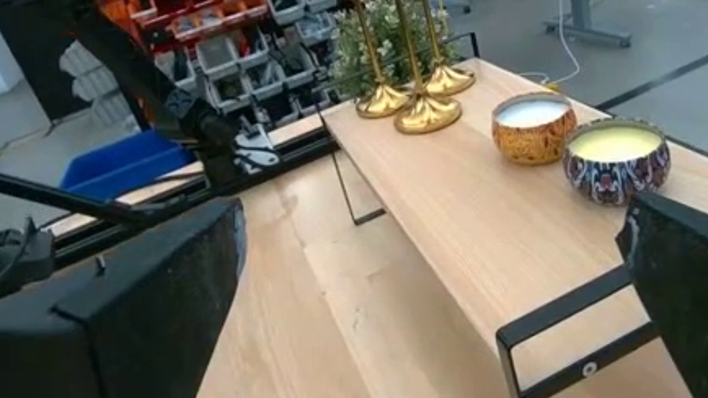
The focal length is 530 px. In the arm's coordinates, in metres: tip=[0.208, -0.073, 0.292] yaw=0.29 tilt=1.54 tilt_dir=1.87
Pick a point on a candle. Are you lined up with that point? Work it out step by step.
Candle: at (622, 142)
Going straight down, the gripper lands: below the picture
Error right in the picture ≈ 0.111 m
Error up in the picture ≈ 0.205 m
Picture right, in the arm's axes = (cos(yaw), sin(yaw)) = (cos(0.29), sin(0.29)) = (0.958, 0.286)
Picture up, in the arm's axes = (-sin(yaw), cos(yaw)) = (-0.286, 0.958)
Move = error right × picture right + error up × picture up = 0.111 × (0.958, 0.286) + 0.205 × (-0.286, 0.958) = (0.048, 0.228) m
New position = tip + move = (0.208, -0.073) + (0.048, 0.228) = (0.256, 0.155) m
Length of the move = √(0.048² + 0.228²) = 0.233 m
Lined up (within 0.02 m)? 0.233 ≥ 0.02, so no
